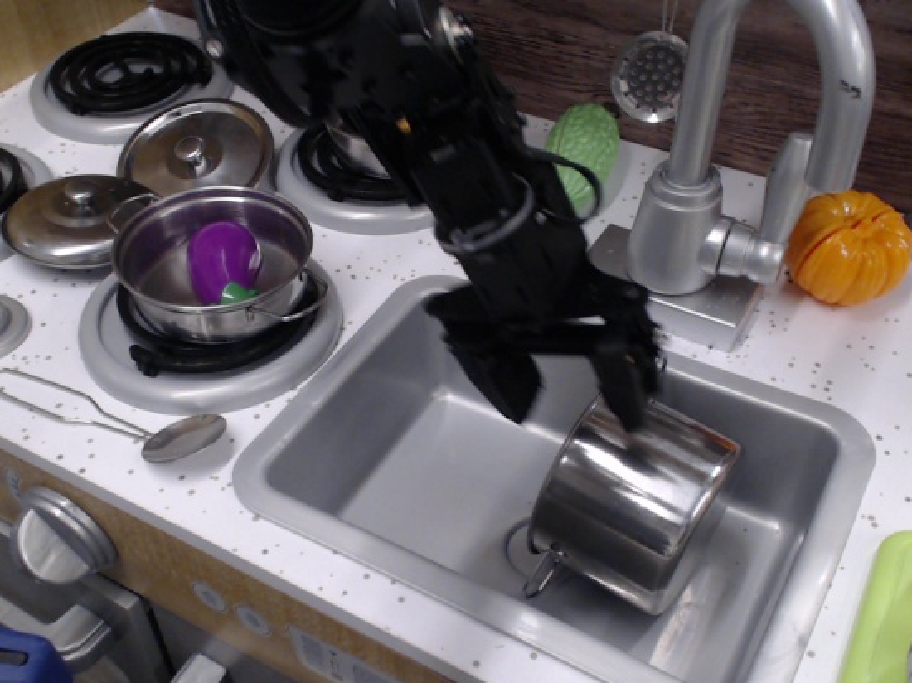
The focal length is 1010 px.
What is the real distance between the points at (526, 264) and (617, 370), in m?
0.056
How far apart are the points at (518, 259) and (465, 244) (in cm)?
2.1
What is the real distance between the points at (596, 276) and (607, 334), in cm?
2.3
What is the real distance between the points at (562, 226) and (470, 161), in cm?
6.2
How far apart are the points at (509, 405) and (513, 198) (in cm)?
11.1
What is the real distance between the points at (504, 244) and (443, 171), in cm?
3.5
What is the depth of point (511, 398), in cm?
44.1
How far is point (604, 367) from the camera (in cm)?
38.9
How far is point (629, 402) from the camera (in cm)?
40.1
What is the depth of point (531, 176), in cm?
37.4
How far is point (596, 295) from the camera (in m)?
0.381
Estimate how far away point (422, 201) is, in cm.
36.6
